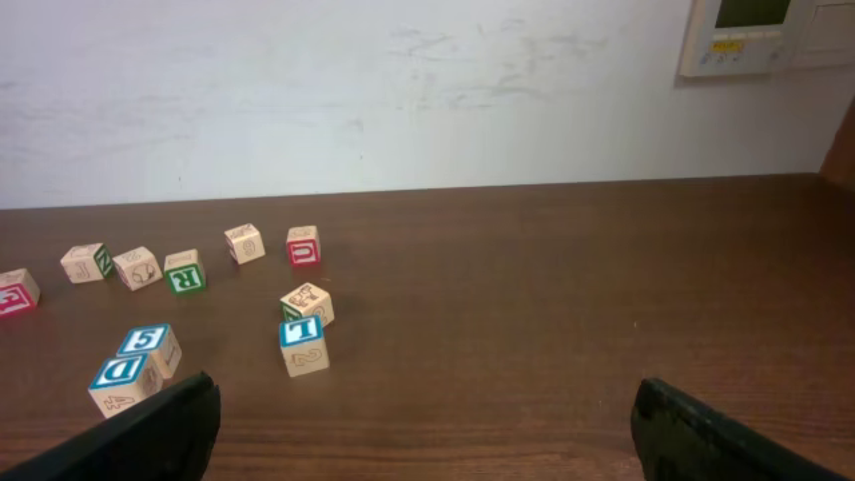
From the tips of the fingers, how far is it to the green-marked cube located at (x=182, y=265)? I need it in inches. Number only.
15.8
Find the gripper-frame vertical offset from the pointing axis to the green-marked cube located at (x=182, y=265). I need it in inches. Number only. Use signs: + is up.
-5.0
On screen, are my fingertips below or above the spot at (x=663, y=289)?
below
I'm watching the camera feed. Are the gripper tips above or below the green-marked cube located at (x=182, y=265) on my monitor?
below
